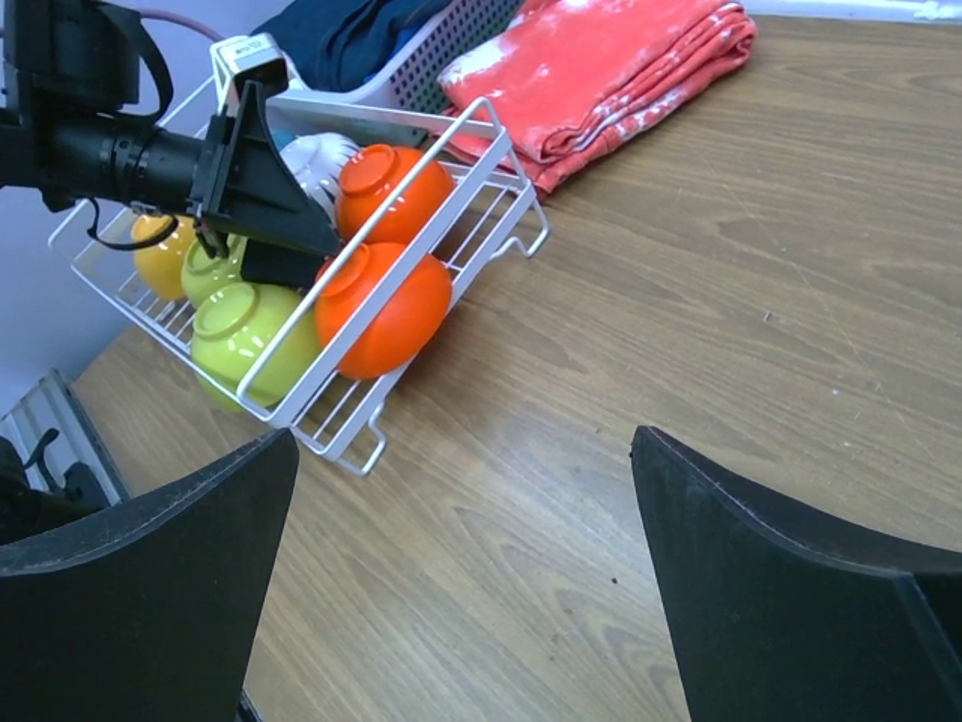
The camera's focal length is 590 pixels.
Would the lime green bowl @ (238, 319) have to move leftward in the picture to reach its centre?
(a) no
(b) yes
a
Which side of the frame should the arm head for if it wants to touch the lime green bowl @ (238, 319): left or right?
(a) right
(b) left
b
